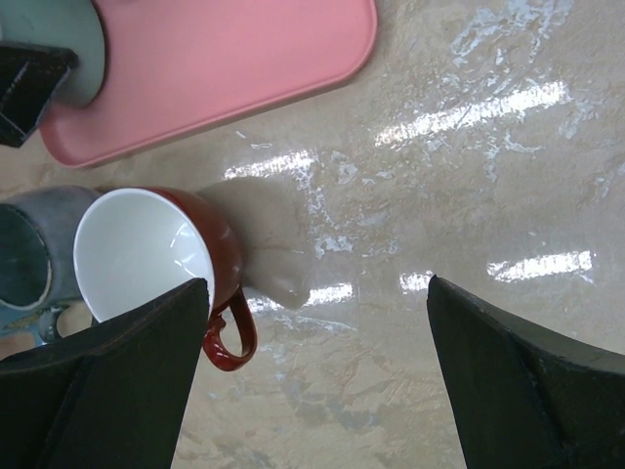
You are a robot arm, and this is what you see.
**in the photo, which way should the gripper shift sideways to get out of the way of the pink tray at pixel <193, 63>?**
Right.

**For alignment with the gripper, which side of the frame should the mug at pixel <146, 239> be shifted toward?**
Right.

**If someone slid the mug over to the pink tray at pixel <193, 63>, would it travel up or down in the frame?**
Up.

